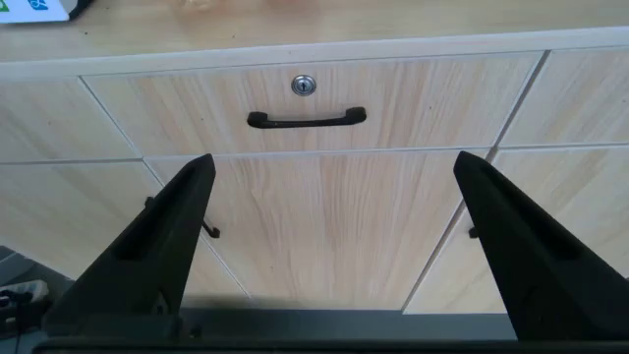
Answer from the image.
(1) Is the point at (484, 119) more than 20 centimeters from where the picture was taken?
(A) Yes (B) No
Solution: (A) Yes
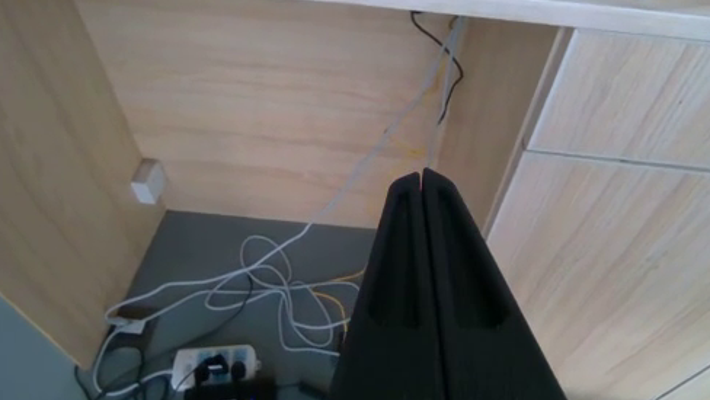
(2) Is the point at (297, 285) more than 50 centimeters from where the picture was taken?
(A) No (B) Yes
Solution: (B) Yes
